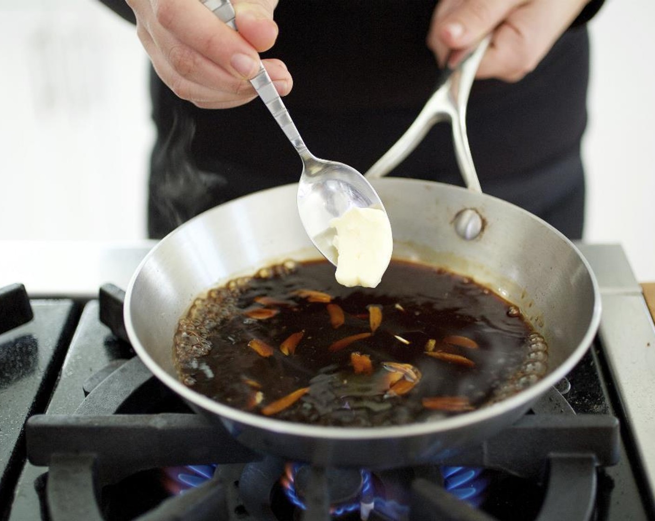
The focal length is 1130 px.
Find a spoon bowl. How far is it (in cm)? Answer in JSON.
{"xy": [330, 198], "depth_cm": 59.1}
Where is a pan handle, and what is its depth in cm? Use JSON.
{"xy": [442, 112], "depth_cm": 58.9}
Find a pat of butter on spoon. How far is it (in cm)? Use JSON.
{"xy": [362, 246], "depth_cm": 55.5}
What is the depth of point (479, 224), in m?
0.600
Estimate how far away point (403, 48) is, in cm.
66.3
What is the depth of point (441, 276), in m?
0.606
